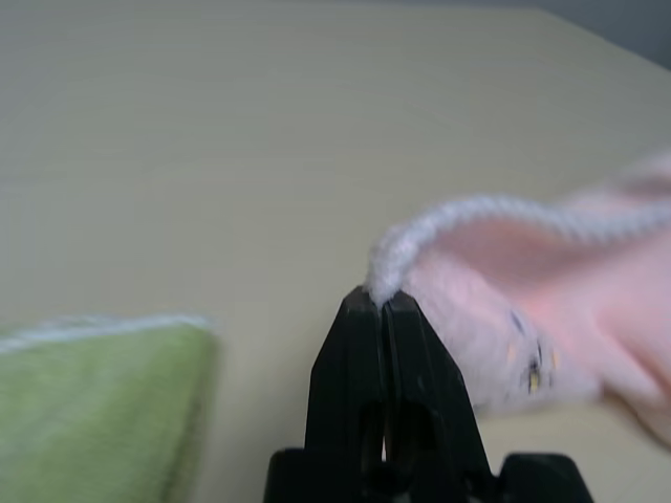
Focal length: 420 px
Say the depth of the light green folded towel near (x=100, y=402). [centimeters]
17.2 centimeters
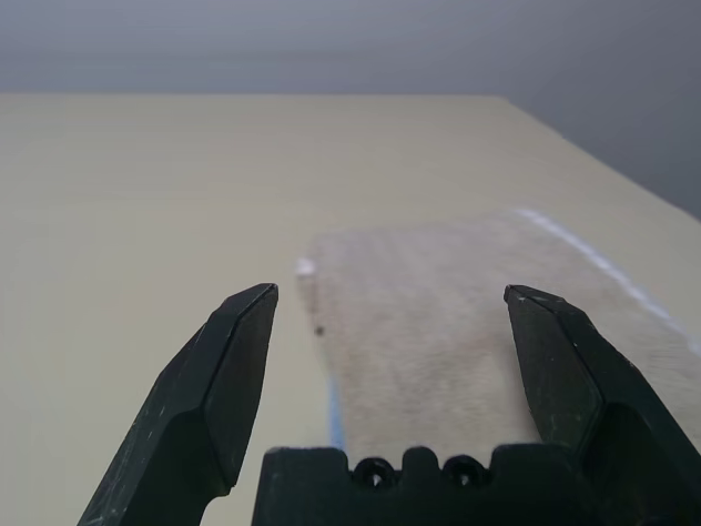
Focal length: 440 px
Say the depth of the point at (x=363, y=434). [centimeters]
21.6 centimeters
